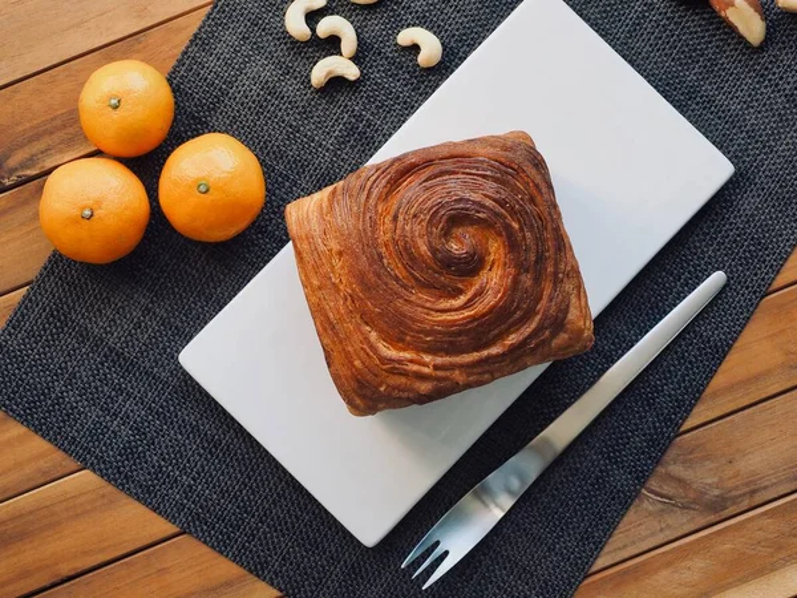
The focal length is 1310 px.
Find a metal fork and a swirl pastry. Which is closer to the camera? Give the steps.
Metal fork: at (550, 443), depth ~ 61.2 cm
Swirl pastry: at (440, 273), depth ~ 53.4 cm
Compare the depths: 53.4 < 61.2
Closer to the camera: swirl pastry
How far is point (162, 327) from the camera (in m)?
0.623
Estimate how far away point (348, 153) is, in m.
0.624
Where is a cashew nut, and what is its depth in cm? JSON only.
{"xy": [332, 71], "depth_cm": 61.8}
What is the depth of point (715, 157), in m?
0.609
